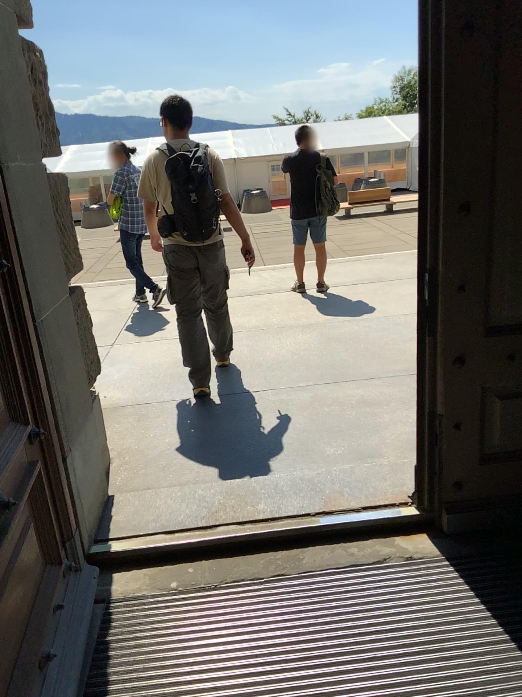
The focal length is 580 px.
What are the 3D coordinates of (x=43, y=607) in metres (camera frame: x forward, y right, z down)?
(1.66, -0.62, 0.77)

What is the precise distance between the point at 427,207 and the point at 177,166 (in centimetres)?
177

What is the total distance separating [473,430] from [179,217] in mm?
2057

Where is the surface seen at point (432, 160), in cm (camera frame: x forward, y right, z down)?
(184, 55, -57)

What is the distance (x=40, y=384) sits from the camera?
1723 millimetres

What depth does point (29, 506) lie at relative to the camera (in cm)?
168

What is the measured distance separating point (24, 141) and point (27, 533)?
4.06 feet

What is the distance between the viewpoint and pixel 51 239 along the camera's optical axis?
219 cm

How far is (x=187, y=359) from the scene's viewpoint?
11.8 feet

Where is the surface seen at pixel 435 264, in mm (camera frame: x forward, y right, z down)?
(1928, 585, -256)

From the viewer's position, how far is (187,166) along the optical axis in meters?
3.24

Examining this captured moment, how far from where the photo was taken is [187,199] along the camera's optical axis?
3305 mm

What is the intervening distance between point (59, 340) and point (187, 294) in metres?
1.52

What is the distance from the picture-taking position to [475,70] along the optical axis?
1776 millimetres

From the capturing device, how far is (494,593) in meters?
1.91

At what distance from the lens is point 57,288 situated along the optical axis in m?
2.16

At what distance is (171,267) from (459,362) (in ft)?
6.87
